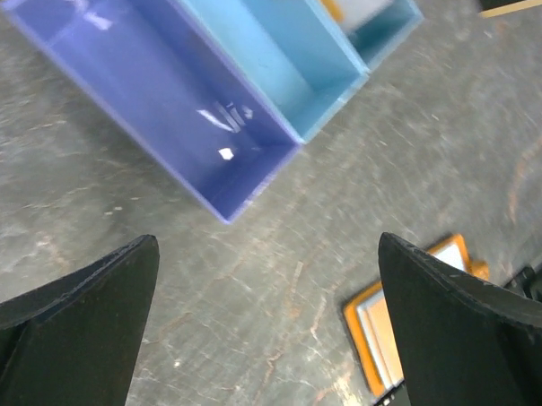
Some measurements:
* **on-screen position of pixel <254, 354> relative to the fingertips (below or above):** below
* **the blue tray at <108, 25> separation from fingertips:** 22cm
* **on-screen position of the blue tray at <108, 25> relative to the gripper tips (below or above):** above
